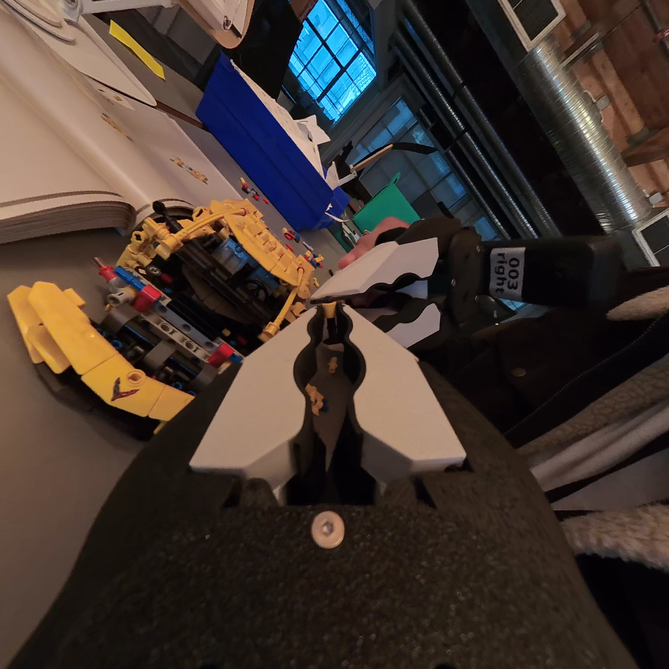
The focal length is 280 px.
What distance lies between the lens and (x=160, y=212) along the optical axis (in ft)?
0.575

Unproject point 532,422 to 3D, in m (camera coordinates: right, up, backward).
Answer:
(0.196, -0.087, -0.277)

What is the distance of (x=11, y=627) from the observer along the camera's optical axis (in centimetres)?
8.1

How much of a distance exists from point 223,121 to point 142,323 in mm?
502

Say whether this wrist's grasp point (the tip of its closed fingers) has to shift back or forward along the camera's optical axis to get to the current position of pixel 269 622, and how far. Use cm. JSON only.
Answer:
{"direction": "back", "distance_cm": 11.3}

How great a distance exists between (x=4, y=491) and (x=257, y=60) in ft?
5.059

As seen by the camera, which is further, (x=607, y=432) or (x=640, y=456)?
(x=607, y=432)

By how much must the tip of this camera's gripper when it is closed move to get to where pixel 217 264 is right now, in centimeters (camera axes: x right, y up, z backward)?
(-8.1, 3.4, -4.1)

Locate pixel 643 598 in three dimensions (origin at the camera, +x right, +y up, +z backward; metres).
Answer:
(0.169, -0.144, -0.153)

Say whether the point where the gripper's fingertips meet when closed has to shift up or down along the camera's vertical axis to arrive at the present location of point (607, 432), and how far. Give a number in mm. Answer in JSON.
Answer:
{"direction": "down", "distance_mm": 99}

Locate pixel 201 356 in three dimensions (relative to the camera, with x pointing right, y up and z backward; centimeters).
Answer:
(-7.9, -1.3, -16.7)

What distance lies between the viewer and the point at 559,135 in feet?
9.579

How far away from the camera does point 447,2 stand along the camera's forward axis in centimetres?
396.2

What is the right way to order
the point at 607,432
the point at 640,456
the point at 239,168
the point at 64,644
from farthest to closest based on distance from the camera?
the point at 239,168 → the point at 607,432 → the point at 640,456 → the point at 64,644

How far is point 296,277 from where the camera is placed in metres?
0.220

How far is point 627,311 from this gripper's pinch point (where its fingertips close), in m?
0.289

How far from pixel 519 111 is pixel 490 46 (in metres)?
0.928

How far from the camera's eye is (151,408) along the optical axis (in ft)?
0.390

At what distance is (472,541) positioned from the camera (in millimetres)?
48

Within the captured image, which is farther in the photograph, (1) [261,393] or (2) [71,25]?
(2) [71,25]

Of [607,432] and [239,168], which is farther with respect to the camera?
[239,168]

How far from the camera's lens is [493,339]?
1.217ft

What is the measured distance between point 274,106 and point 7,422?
655mm

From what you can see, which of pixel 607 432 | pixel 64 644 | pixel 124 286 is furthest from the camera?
pixel 607 432

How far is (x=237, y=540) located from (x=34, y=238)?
0.198 meters

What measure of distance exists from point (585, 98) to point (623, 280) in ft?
12.537

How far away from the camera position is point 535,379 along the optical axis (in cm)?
29.9
